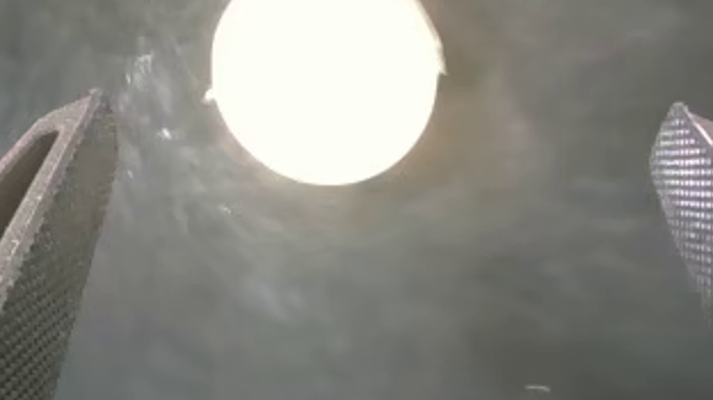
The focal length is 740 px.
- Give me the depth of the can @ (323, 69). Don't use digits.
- twenty-one centimetres
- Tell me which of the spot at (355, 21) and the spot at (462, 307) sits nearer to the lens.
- the spot at (355, 21)
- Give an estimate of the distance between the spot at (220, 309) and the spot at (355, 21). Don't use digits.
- fourteen centimetres
